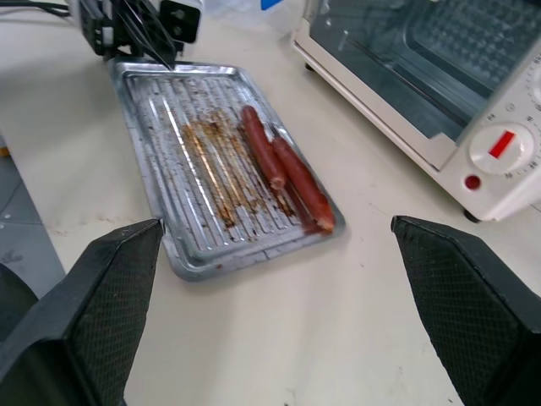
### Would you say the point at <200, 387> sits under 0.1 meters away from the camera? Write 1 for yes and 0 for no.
0

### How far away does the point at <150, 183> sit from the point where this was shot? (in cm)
26.2 centimeters

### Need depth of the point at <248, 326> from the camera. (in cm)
22.1 centimeters

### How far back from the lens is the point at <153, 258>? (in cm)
9.4 centimeters

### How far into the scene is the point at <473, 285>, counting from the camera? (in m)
0.066 meters

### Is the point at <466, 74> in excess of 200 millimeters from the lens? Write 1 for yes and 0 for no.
1

